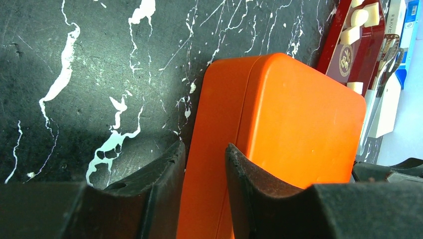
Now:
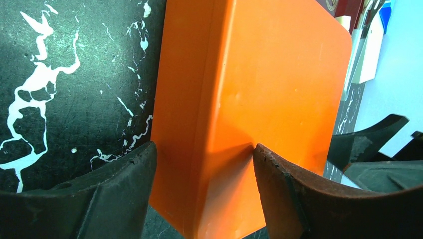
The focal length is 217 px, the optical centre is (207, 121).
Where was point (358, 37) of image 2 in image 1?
[373, 97]
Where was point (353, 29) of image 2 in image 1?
[367, 90]
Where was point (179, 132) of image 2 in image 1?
[211, 191]
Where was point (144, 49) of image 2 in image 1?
[187, 117]
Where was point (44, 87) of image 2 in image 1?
[114, 148]
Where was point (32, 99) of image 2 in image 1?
[105, 157]
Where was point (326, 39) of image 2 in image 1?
[339, 113]
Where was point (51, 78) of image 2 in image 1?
[119, 142]
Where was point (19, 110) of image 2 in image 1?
[95, 165]
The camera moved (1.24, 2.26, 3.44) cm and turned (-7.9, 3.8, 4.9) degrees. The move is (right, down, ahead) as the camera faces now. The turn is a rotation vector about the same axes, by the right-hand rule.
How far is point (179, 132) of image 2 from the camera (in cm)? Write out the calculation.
Match in image 1: (211, 191)
Lens distortion: small
Corrected for the turn = (211, 191) rotated by (7.9, -3.8, -4.9) degrees = (201, 159)
Parallax in y = 159 - 132 = 27 px
Pixels from centre = 159 - 121 = 38 px
Depth = (focal length * move down - pixels from centre * move ahead) / parallax = (217 * 2.26 - 38 * 3.44) / 27 = (490.42 - 130.72) / 27 = 359.7 / 27 = 13.3 cm
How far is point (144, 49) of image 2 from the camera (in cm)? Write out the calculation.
Match in image 1: (187, 117)
Lens distortion: small
Corrected for the turn = (187, 117) rotated by (7.9, -3.8, -4.9) degrees = (170, 89)
Parallax in y = 89 - 49 = 40 px
Pixels from centre = 89 - 121 = -32 px
Depth = (focal length * move down - pixels from centre * move ahead) / parallax = (217 * 2.26 - (-32) * 3.44) / 40 = (490.42 - (-110.08)) / 40 = 600.5 / 40 = 15.0 cm
